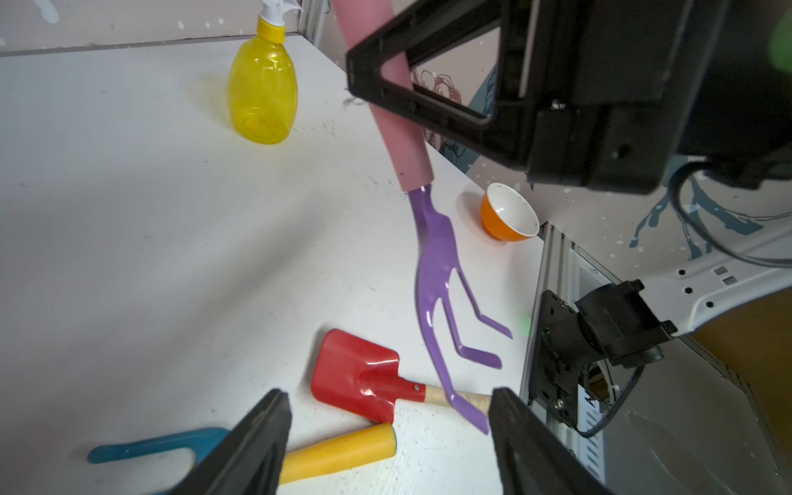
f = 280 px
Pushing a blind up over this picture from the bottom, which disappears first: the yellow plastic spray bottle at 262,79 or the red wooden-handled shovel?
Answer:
the red wooden-handled shovel
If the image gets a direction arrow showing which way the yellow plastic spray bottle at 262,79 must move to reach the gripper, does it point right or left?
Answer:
right
